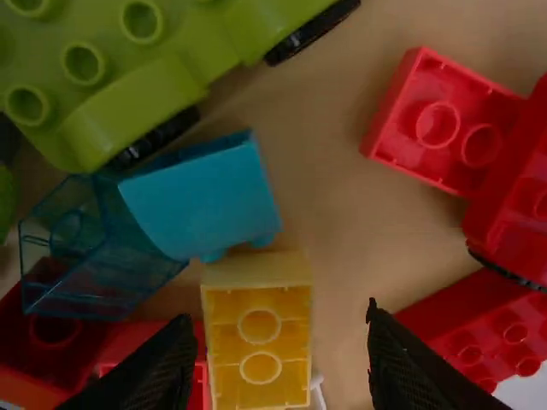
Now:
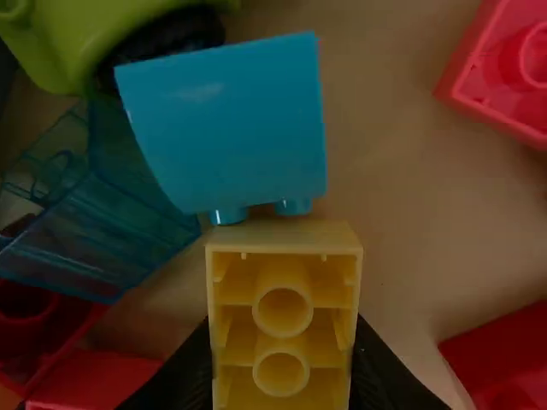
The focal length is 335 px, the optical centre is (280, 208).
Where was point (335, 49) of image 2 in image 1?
[285, 114]
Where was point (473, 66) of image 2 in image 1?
[386, 133]
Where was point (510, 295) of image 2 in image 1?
[425, 285]
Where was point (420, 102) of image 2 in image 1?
[352, 151]
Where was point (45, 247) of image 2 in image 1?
[75, 292]
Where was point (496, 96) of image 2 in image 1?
[402, 154]
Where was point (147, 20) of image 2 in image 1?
[146, 133]
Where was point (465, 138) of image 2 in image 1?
[387, 176]
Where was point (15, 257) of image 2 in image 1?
[53, 302]
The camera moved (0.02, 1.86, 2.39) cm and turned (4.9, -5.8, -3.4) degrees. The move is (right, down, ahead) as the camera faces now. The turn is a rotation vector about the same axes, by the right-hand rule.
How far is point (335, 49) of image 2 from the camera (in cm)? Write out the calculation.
In image 1: (285, 114)
Lens distortion: small
With the camera's turn undone = (285, 114) rotated by (-4.9, 5.8, 3.4) degrees = (323, 145)
Disparity in y = 145 - 49 = 96 px
Pixels from centre = 145 - 208 = -63 px
Depth = (focal length * move down - pixels from centre * move ahead) / disparity = (335 * 1.86 - (-63) * 2.39) / 96 = (623.1 - (-150.57)) / 96 = 773.67 / 96 = 8.1 cm
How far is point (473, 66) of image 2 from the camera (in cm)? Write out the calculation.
In image 1: (386, 133)
Lens distortion: small
With the camera's turn undone = (386, 133) rotated by (-4.9, 5.8, 3.4) degrees = (426, 168)
Disparity in y = 168 - 66 = 102 px
Pixels from centre = 168 - 208 = -40 px
Depth = (focal length * move down - pixels from centre * move ahead) / disparity = (335 * 1.86 - (-40) * 2.39) / 102 = (623.1 - (-95.6)) / 102 = 718.7 / 102 = 7.0 cm
